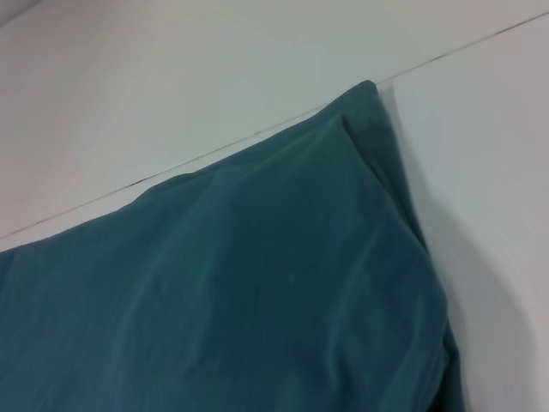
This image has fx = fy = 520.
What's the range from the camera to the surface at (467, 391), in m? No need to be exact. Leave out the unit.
0.22
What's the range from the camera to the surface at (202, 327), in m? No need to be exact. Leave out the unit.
0.29
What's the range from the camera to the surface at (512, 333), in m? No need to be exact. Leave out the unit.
0.22
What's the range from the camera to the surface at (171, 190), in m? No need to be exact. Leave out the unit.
0.40
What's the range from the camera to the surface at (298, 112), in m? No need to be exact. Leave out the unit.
0.38
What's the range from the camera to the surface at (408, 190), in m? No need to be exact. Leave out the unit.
0.29
